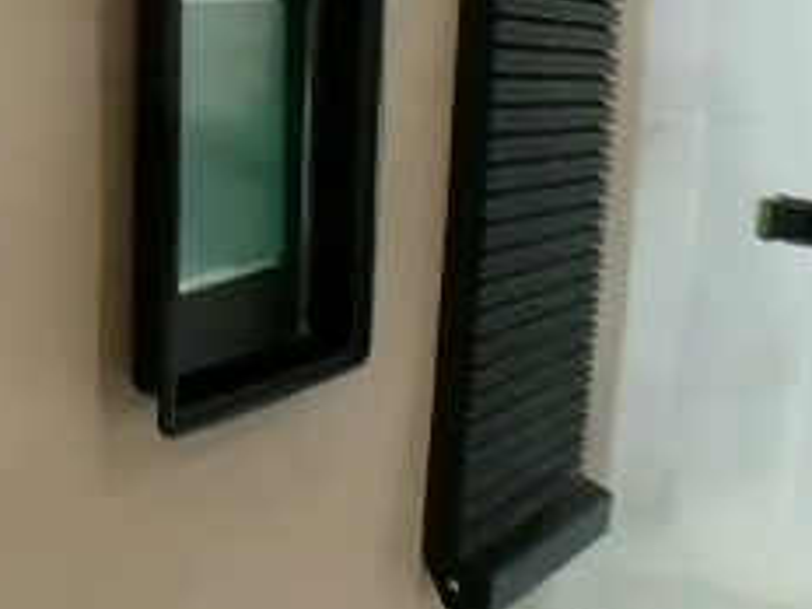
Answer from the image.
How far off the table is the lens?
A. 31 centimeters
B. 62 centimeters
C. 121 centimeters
A. 31 centimeters
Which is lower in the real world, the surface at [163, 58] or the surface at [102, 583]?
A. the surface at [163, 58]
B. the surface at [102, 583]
B. the surface at [102, 583]
